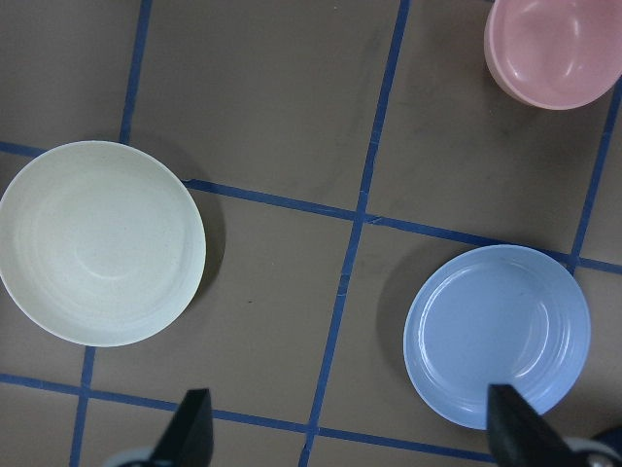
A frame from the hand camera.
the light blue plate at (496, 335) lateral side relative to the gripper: right
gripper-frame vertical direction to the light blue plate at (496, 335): down
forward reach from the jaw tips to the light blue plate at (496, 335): 13 inches
